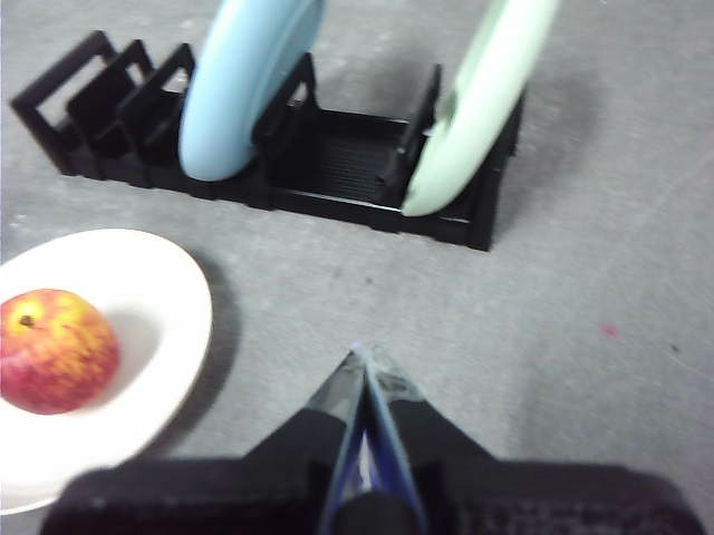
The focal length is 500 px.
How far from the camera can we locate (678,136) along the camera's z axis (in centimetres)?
41.1

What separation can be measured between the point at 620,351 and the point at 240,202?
303 millimetres

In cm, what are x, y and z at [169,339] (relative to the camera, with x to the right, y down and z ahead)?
(-13.2, 4.9, 33.9)

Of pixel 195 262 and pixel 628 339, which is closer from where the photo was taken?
pixel 628 339

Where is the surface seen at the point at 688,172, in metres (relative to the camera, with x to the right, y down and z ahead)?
(0.247, -0.072, 0.387)

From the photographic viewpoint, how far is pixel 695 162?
39.2 centimetres

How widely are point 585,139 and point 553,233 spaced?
0.355 feet

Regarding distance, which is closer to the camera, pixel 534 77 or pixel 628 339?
pixel 628 339

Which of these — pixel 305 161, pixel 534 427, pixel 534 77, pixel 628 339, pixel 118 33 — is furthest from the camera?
pixel 118 33

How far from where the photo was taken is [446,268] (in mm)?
360

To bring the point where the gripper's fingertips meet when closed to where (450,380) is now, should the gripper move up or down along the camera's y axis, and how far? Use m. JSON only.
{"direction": "down", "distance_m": 0.044}

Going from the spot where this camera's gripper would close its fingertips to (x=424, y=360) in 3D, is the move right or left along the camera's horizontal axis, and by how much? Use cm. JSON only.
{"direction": "right", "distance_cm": 3.7}

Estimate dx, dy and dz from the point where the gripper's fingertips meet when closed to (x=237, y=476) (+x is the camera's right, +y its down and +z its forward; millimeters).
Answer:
(-14, -3, -78)

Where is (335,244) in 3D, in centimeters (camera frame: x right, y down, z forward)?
(-2.4, -1.6, 38.5)

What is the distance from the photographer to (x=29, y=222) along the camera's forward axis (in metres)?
0.44

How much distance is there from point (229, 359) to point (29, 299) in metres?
0.12

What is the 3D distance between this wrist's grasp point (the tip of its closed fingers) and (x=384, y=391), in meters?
0.03

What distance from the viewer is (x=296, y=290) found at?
363mm

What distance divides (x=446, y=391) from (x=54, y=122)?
492 mm

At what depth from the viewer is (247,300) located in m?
0.36

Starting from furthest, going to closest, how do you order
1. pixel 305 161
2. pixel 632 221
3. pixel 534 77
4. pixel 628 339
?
pixel 534 77, pixel 305 161, pixel 632 221, pixel 628 339

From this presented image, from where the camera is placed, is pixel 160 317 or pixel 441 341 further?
pixel 160 317

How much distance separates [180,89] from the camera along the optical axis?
0.54m

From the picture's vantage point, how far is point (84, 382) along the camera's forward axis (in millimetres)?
291

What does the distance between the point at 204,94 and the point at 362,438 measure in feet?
0.79

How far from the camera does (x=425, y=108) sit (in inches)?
14.38
